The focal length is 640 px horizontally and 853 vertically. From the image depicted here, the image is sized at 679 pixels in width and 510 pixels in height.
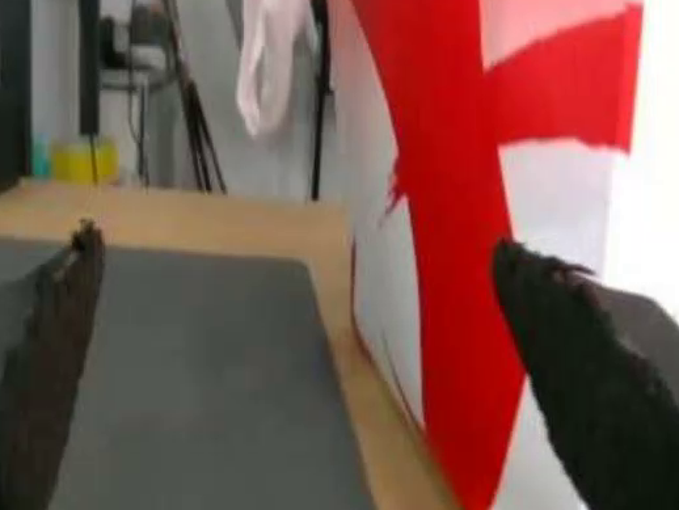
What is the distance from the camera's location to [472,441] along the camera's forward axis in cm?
24.4

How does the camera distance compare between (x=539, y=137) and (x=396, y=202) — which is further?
(x=396, y=202)

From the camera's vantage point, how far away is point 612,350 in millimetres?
106

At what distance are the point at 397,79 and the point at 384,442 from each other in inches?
6.06

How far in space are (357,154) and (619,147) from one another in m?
0.12

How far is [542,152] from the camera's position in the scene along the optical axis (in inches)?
8.24

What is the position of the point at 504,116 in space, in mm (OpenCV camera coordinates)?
(52, -34, 216)

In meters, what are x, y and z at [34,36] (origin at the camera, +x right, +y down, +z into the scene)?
(-0.563, -0.304, 1.102)

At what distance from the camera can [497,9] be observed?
21.5 cm

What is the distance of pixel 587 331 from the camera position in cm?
11.3

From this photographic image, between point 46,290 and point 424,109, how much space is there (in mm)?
170

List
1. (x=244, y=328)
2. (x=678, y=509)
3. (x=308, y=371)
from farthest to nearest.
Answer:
(x=244, y=328) → (x=308, y=371) → (x=678, y=509)

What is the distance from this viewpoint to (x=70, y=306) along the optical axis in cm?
10.8

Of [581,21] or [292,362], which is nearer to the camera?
[581,21]

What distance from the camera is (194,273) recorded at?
0.53m

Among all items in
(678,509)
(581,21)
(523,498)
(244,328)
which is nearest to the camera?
(678,509)

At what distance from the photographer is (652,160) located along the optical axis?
198 mm

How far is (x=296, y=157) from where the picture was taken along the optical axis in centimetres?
309.1

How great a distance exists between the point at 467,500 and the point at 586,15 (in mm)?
135

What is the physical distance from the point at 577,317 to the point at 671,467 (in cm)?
2.6

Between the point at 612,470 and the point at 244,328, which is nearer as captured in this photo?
the point at 612,470

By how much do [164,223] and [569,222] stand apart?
51.9cm

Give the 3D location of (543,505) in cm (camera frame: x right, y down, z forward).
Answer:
(6.6, 6.3, 22.1)
